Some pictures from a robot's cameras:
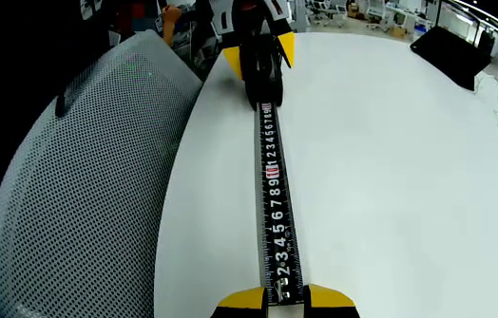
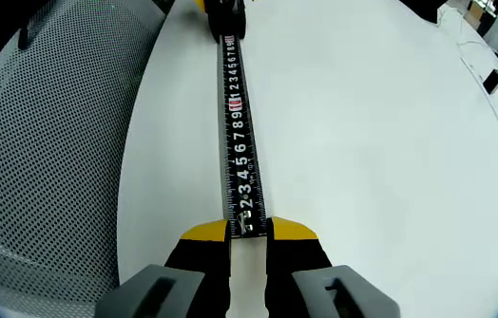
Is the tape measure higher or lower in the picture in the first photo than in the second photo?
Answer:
Lower.
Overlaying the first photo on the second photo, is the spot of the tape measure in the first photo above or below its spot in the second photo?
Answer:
Below.
